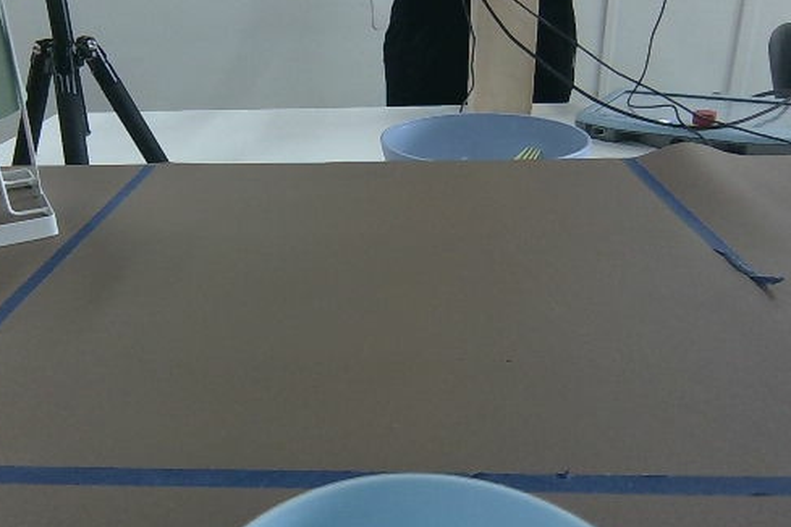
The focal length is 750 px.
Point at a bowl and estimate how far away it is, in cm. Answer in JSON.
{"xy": [458, 136], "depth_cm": 79.6}
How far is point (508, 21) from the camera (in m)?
1.139
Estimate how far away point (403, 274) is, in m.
0.430
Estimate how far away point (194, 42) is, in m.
2.437
